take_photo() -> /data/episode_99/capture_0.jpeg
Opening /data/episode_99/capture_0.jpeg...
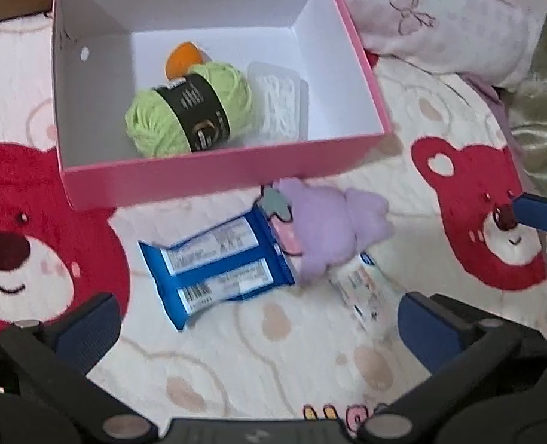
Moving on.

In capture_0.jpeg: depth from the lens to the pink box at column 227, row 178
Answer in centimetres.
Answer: 39.2 centimetres.
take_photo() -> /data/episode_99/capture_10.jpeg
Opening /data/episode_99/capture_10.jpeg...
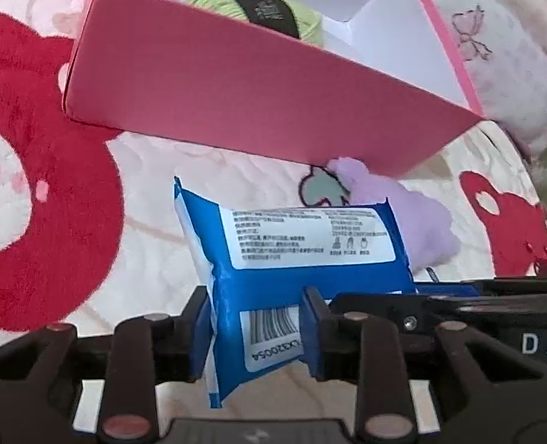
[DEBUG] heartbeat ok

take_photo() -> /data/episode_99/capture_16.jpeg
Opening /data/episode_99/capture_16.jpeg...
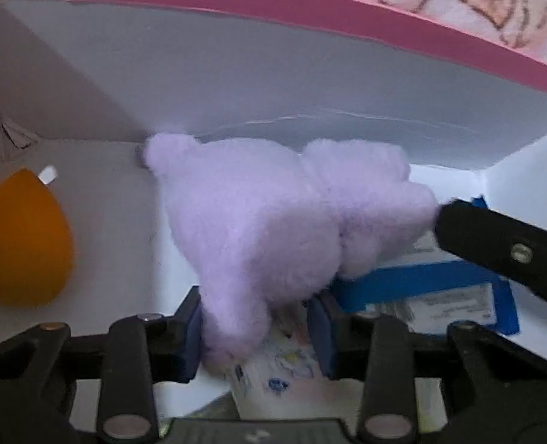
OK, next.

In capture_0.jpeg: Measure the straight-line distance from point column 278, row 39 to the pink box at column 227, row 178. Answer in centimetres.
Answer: 22.0 centimetres.
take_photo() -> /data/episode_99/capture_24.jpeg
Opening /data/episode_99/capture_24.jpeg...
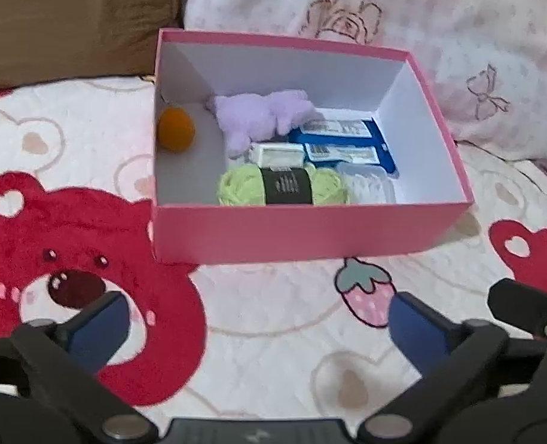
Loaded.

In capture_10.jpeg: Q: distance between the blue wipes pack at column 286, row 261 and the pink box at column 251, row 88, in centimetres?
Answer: 12.3 centimetres.
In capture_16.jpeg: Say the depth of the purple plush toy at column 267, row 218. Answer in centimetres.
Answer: 12.8 centimetres.
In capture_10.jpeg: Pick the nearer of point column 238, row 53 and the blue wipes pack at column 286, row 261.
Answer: The blue wipes pack at column 286, row 261.
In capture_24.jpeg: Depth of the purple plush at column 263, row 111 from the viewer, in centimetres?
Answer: 44.7 centimetres.
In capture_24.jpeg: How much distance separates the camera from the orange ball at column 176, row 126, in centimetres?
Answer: 44.5 centimetres.
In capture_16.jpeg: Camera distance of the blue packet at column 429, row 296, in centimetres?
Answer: 20.0 centimetres.
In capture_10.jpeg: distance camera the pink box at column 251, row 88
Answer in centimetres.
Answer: 24.4 centimetres.
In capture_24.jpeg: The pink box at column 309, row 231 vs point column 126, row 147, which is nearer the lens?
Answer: The pink box at column 309, row 231.
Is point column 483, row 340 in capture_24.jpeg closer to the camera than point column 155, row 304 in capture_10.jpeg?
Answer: Yes.
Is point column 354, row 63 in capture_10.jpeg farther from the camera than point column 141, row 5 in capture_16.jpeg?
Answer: Yes.
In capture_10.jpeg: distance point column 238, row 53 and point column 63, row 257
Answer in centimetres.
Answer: 13.8 centimetres.
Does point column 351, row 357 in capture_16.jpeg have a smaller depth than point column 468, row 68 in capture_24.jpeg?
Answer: Yes.
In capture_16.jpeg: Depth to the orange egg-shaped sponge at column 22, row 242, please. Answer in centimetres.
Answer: 14.0 centimetres.
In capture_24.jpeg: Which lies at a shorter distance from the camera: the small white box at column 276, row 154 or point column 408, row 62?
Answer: The small white box at column 276, row 154.
